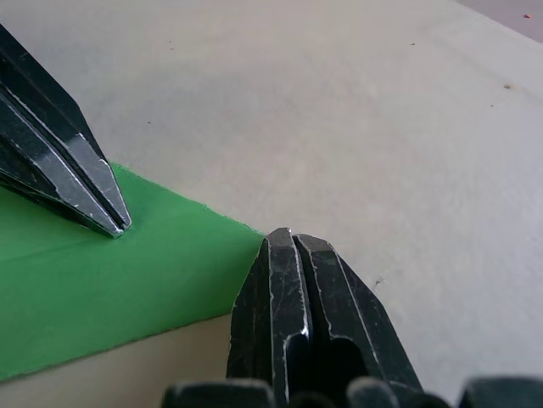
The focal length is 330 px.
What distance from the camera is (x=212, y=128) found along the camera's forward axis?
0.439ft

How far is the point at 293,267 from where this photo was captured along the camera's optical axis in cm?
7.3

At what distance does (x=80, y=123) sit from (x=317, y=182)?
0.261ft

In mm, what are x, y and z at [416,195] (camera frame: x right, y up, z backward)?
(53, 2, -122)

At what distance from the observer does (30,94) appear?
0.304 ft

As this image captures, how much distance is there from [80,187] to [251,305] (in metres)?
0.063

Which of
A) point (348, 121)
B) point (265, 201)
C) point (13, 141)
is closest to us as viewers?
point (13, 141)

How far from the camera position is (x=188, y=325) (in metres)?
0.089

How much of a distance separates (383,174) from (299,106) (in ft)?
0.155

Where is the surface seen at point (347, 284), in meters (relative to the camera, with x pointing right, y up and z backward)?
(0.016, -0.017, -0.069)

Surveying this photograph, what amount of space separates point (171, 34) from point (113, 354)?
0.497 ft

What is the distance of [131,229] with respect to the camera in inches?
4.07

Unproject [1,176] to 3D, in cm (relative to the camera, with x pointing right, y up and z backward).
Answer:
(-7.5, 0.7, -9.1)

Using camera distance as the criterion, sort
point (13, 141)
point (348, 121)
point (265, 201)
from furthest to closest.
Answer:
point (348, 121), point (265, 201), point (13, 141)

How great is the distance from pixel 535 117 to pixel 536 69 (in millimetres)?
35

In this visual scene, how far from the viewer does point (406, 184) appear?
125mm

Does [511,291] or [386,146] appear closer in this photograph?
[511,291]

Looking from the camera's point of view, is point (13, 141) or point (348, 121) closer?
point (13, 141)

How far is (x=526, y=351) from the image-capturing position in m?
0.090

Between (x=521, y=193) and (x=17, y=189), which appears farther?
(x=521, y=193)

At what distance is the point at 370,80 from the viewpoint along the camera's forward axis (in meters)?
0.155

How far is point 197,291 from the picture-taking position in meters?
0.093

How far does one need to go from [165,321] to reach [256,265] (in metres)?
0.033
